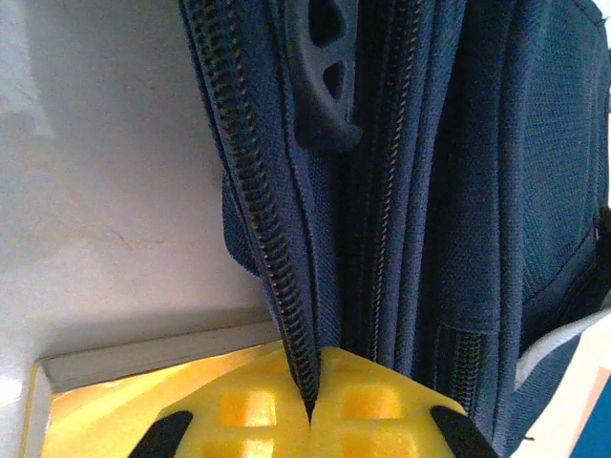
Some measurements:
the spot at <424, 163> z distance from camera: 94 mm
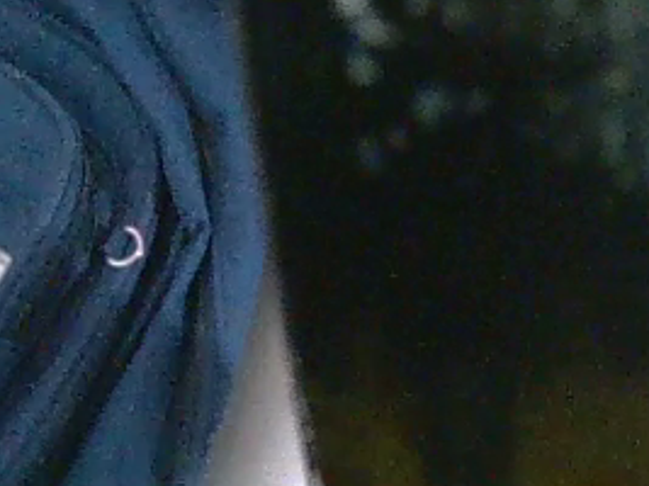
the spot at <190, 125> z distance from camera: 323 mm
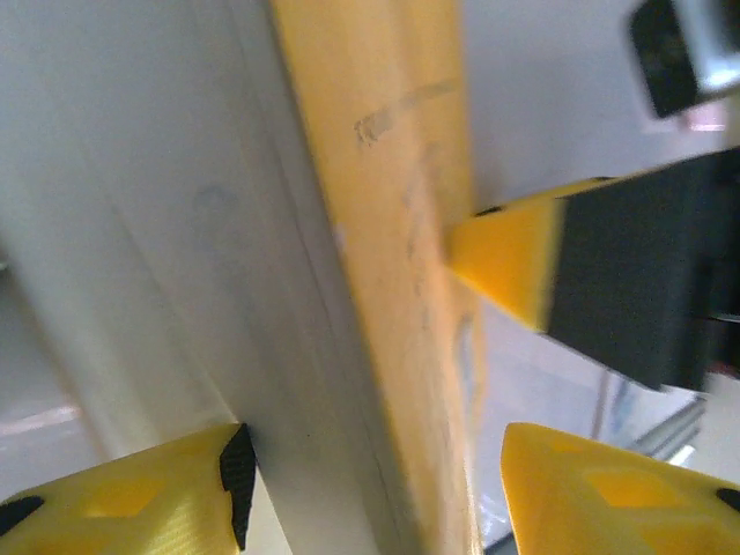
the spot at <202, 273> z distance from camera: 83 mm
